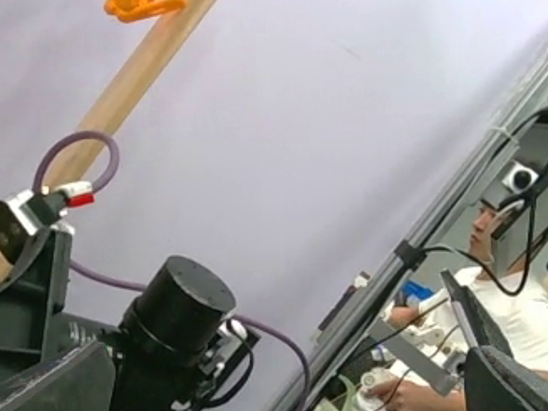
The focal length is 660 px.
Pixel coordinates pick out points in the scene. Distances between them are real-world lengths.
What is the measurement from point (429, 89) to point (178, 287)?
550mm

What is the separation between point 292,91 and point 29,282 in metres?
0.52

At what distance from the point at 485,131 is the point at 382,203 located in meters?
0.17

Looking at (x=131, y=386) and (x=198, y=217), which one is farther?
(x=198, y=217)

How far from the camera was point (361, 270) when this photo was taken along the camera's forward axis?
888mm

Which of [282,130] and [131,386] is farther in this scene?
[282,130]

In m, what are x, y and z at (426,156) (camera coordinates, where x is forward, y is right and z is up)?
(0.880, 0.203, 0.064)

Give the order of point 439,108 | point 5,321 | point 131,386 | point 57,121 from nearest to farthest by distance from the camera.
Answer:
point 5,321 < point 131,386 < point 57,121 < point 439,108

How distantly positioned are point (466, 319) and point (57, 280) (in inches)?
18.93

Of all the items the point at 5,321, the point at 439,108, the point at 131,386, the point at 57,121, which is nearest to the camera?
the point at 5,321

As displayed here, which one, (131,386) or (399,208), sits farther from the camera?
(399,208)

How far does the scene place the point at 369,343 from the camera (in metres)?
0.87

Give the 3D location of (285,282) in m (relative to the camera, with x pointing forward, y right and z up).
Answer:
(0.871, 0.016, -0.103)

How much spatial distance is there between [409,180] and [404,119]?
0.259ft

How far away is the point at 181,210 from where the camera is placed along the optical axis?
83.1cm

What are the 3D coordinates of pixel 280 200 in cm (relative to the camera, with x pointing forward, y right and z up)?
(85.3, 0.9, 0.5)

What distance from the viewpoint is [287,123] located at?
2.754 ft

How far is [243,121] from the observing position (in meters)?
0.83

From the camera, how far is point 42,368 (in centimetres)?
12.4

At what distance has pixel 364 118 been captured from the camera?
0.86 m

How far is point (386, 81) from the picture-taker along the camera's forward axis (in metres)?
0.85

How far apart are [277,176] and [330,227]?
0.10 meters

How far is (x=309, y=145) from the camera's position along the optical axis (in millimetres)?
849
